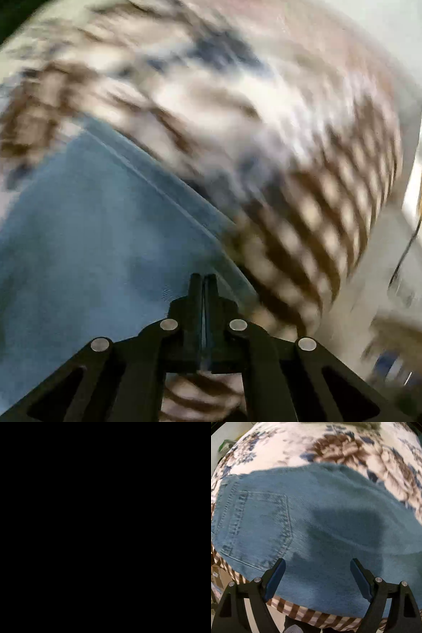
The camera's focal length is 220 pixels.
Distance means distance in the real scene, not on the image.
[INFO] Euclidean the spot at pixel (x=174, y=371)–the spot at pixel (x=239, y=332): 2.5 cm
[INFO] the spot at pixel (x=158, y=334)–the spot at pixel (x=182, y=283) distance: 3.5 cm
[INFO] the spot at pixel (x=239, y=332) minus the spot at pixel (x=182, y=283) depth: -3.5 cm
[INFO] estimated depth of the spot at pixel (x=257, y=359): 5.0 cm
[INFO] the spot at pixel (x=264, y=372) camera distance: 4.4 cm
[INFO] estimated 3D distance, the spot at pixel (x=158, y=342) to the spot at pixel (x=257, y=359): 3.1 cm
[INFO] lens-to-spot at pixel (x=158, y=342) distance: 5.9 cm
